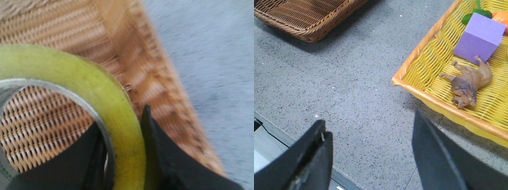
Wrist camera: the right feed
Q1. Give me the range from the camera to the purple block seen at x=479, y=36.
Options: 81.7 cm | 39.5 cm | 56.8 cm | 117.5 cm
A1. 39.5 cm

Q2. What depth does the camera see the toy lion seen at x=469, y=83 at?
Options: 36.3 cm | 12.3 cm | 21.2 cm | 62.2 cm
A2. 36.3 cm

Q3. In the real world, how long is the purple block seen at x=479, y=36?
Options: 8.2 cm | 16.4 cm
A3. 8.2 cm

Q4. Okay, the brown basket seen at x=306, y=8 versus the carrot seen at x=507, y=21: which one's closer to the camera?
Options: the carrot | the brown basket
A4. the carrot

